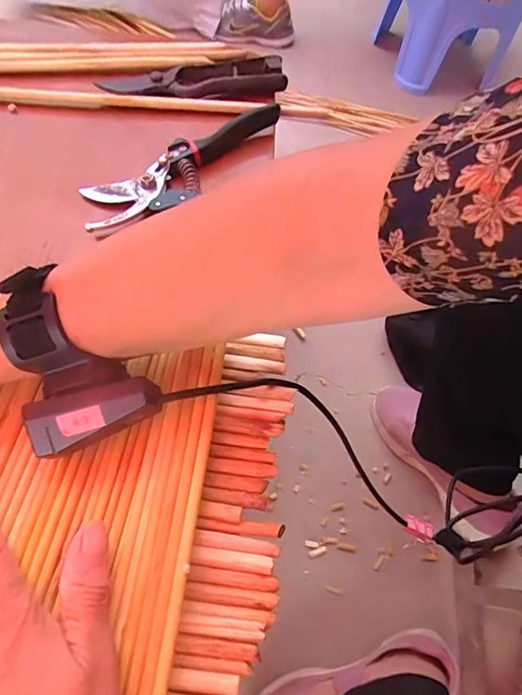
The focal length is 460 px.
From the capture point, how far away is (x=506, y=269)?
6.47 inches

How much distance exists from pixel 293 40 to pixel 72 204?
1163 mm

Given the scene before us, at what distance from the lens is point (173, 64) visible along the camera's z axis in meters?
0.493

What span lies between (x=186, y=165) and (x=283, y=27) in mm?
1102

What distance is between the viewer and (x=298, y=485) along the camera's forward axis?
66.4 centimetres

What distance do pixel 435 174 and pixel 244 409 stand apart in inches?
7.42

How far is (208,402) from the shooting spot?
27.4 cm

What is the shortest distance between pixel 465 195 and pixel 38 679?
24.9 cm

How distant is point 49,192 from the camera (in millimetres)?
429

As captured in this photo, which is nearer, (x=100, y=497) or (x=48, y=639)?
(x=48, y=639)

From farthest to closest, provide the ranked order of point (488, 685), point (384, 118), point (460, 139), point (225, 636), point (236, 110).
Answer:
point (384, 118)
point (488, 685)
point (236, 110)
point (225, 636)
point (460, 139)

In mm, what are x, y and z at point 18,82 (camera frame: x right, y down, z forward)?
(-261, -286, 494)

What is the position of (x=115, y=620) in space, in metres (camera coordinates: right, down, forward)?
(-0.071, 0.133, 0.223)

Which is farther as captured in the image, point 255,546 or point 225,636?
point 255,546

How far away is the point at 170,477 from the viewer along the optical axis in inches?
10.16

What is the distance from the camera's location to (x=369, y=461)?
0.686m

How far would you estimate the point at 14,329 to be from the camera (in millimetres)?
233

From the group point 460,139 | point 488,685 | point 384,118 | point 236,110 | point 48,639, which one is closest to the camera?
point 460,139

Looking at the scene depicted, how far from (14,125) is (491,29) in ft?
3.988

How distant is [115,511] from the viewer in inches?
10.19

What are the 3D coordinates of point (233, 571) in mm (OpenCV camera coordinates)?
(-15, 126, 257)

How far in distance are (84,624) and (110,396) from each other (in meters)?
0.106

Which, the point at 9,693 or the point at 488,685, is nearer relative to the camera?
the point at 9,693
